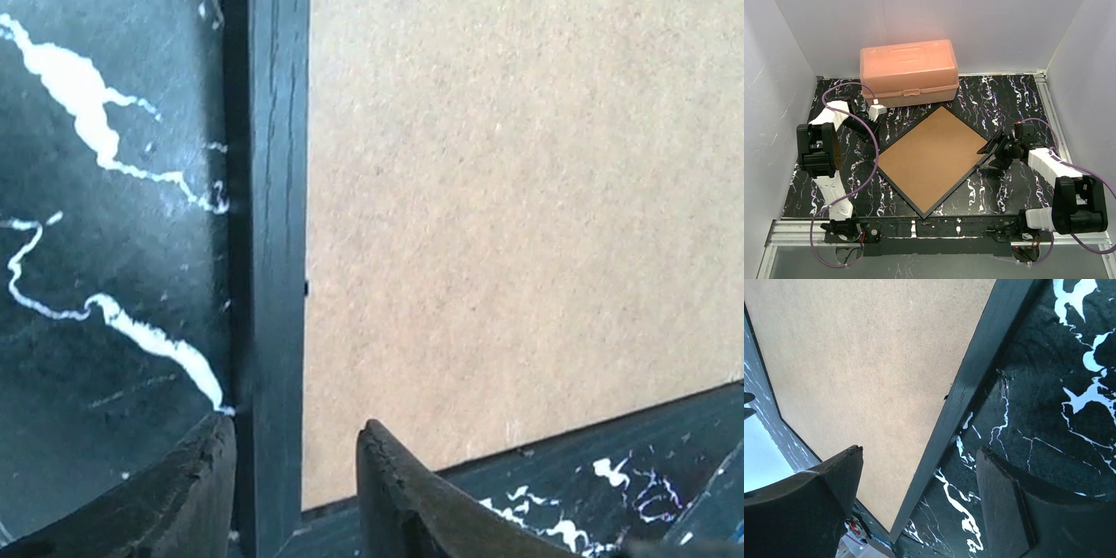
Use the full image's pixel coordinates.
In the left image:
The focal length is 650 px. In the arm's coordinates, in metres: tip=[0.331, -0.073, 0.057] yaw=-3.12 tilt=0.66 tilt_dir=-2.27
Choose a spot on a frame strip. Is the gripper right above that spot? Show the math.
Frame strip: pixel (271, 284)
Going straight down, the gripper lands at: (240, 373)
Gap right in the picture ≈ 0.009 m
Gap up in the picture ≈ 0.025 m
Picture right, in the arm's axes = (cos(yaw), sin(yaw)) = (cos(-3.12), sin(-3.12)) = (-1.000, -0.022)
Picture up, in the arm's axes = (-sin(yaw), cos(yaw)) = (0.022, -1.000)
Move = gap right × picture right + gap up × picture up = 0.009 × (-1.000, -0.022) + 0.025 × (0.022, -1.000) = (-0.008, -0.025) m
New position = tip + move = (0.331, -0.073) + (-0.008, -0.025) = (0.323, -0.098) m
Distance to move = √((-0.008)² + (-0.025)²) = 0.026 m
Lined up (within 0.02 m)? 0.026 ≥ 0.02, so no
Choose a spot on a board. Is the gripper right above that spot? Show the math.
Board: pixel (579, 206)
Going straight down, the gripper lands at: (240, 373)
Gap right in the picture ≈ 0.116 m
Gap up in the picture ≈ 0.037 m
Picture right, in the arm's axes = (cos(yaw), sin(yaw)) = (cos(-3.12), sin(-3.12)) = (-1.000, -0.022)
Picture up, in the arm's axes = (-sin(yaw), cos(yaw)) = (0.022, -1.000)
Move = gap right × picture right + gap up × picture up = 0.116 × (-1.000, -0.022) + 0.037 × (0.022, -1.000) = (-0.115, -0.040) m
New position = tip + move = (0.331, -0.073) + (-0.115, -0.040) = (0.216, -0.113) m
Distance to move = √((-0.115)² + (-0.040)²) = 0.122 m
Lined up (within 0.02 m)? 0.122 ≥ 0.02, so no
